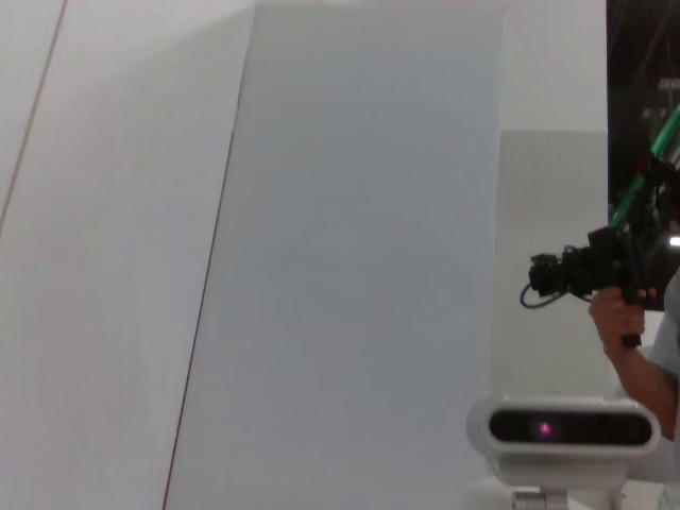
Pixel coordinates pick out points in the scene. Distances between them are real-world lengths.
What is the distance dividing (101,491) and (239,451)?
7.28 inches

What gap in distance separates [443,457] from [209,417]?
0.285m

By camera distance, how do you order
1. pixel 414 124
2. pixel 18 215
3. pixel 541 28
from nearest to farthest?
pixel 18 215, pixel 414 124, pixel 541 28

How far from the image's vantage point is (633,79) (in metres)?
4.916

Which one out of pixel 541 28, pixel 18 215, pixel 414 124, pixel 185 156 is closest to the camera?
pixel 18 215

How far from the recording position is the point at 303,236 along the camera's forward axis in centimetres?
87.7

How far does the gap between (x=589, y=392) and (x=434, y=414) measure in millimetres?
1172

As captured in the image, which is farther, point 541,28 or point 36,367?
point 541,28

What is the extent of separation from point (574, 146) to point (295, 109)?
126.1 cm

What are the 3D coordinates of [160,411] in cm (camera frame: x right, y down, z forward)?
(-19.7, 17.6, 74.6)

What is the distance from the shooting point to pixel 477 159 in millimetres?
910

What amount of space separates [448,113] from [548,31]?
1373mm

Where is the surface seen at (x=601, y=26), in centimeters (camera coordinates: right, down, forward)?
(86.0, -74.3, 209.1)

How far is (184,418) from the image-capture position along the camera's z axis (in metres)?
0.795

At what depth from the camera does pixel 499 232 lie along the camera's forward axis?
6.181 feet

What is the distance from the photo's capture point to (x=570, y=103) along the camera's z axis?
78.29 inches

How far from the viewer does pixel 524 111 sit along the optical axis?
6.547ft

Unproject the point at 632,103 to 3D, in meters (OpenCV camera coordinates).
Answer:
(2.337, -1.206, 5.099)

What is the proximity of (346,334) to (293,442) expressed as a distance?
148 mm

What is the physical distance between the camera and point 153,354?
72.6 centimetres

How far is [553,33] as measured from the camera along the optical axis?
6.858 ft

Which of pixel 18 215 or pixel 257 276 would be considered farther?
pixel 257 276
